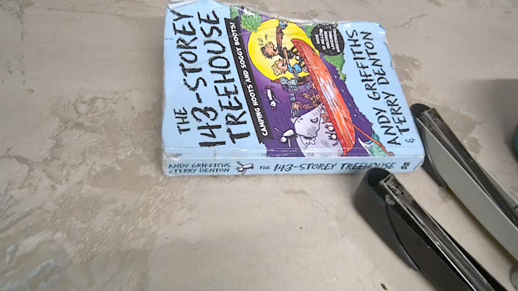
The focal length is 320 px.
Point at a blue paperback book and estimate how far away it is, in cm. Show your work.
Pixel: (286, 95)
Opposite edges: (165, 87), (400, 85)
Apparent size = sqrt((400 - 165)**2 + (87 - 85)**2) = 235 px
Physical size ~ 19.2 cm
Depth = focal length * physical size / apparent size = 320 * 19.2 / 235 = 26.1 cm
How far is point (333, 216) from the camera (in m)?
0.229
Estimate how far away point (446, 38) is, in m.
0.407
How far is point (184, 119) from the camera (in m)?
0.216
